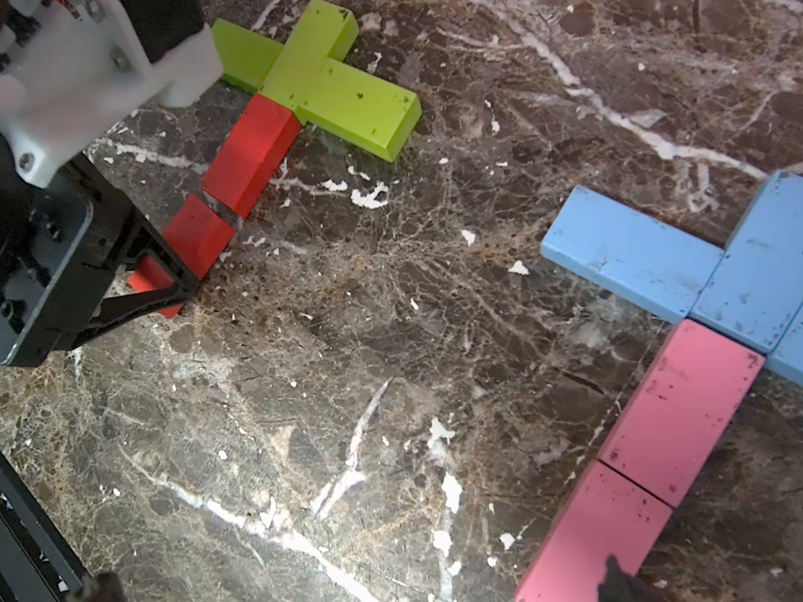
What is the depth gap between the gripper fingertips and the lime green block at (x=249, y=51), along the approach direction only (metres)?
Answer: 0.253 metres
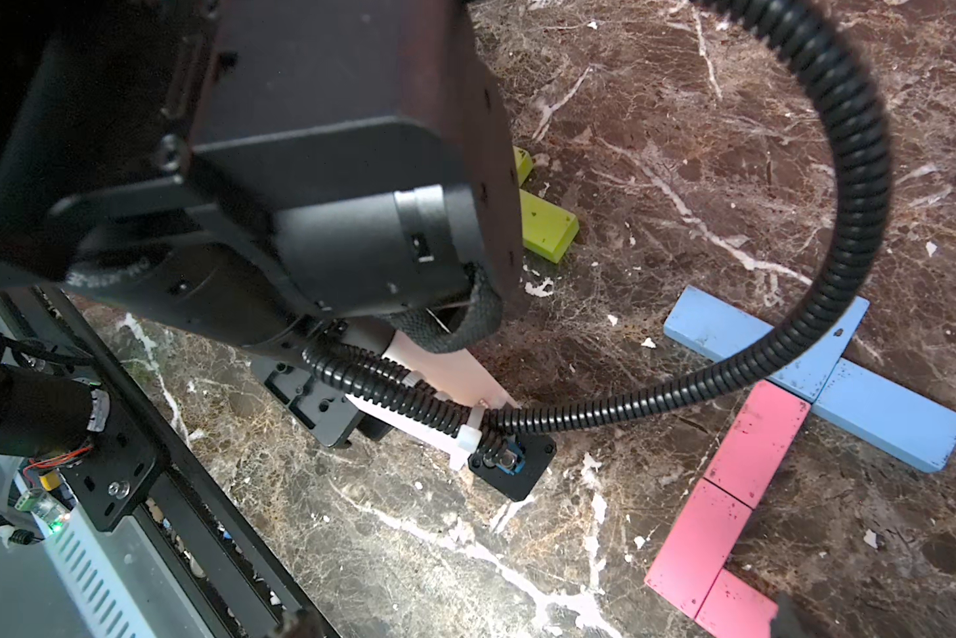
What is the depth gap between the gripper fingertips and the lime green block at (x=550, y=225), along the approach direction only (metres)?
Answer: 0.253 metres
